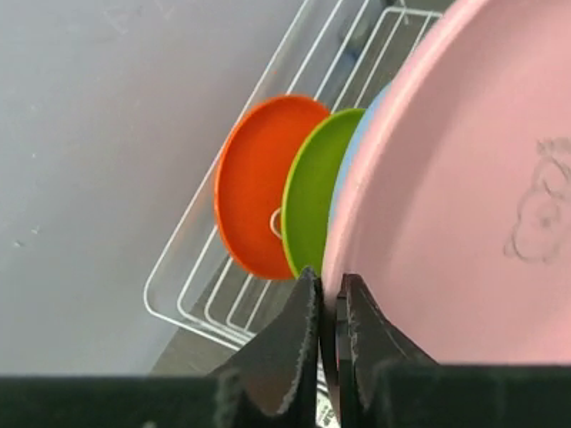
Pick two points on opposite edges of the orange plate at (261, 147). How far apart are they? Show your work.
Physical size ~ 13.4 cm
Edges: (244, 267), (283, 96)
Size in pixels = sqrt((283 - 244)**2 + (267 - 96)**2) = 175 px
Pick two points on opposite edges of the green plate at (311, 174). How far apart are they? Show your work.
Physical size ~ 11.2 cm
Edges: (291, 268), (333, 114)
Size in pixels = sqrt((333 - 291)**2 + (268 - 114)**2) = 160 px
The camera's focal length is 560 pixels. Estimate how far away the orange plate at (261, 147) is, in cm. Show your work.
Distance from the camera = focal length * physical size / size in pixels = 560 * 13.4 / 175 = 42.9 cm
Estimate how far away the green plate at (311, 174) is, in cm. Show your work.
Distance from the camera = focal length * physical size / size in pixels = 560 * 11.2 / 160 = 39.2 cm
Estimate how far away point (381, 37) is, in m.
0.590
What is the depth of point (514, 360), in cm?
20.8
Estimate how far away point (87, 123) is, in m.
0.396
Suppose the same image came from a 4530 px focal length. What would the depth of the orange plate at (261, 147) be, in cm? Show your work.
Distance from the camera = focal length * physical size / size in pixels = 4530 * 13.4 / 175 = 346.9 cm
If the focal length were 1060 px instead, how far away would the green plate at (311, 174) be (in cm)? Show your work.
Distance from the camera = focal length * physical size / size in pixels = 1060 * 11.2 / 160 = 74.2 cm
